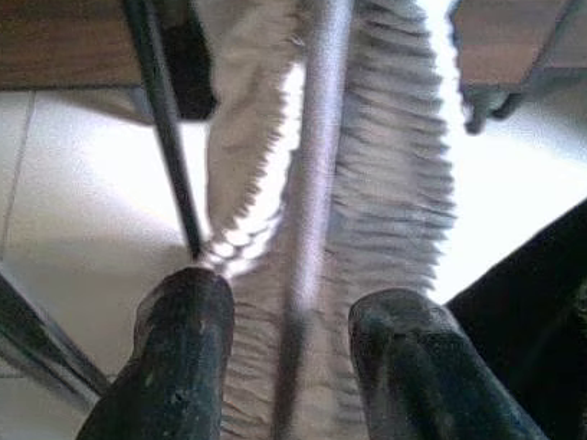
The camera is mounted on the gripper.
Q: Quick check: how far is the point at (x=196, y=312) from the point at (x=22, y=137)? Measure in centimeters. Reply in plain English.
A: The actual distance between the point at (x=196, y=312) and the point at (x=22, y=137) is close to 89.3 centimeters.
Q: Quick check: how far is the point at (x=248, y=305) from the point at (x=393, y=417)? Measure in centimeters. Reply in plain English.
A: The actual distance between the point at (x=248, y=305) and the point at (x=393, y=417) is close to 5.4 centimeters.
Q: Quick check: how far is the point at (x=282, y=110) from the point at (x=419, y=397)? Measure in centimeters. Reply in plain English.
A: The actual distance between the point at (x=282, y=110) and the point at (x=419, y=397) is close to 6.9 centimeters.
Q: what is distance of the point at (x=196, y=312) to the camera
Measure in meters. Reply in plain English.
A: Measured from the camera, the point at (x=196, y=312) is 0.082 meters away.
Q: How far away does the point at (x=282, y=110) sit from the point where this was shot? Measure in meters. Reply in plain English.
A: The camera is separated from the point at (x=282, y=110) by 0.121 meters.
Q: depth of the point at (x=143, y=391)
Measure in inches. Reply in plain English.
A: The point at (x=143, y=391) lies at roughly 2.5 inches from the camera.
